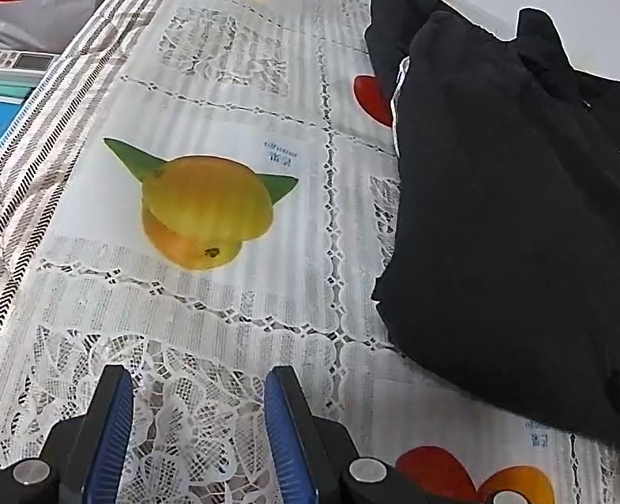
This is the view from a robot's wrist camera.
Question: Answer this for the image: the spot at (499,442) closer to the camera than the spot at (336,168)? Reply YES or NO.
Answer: YES

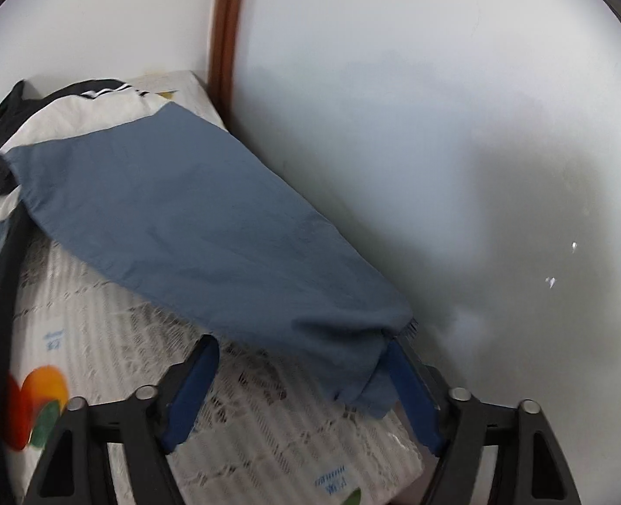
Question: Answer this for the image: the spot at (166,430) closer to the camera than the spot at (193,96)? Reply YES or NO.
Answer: YES

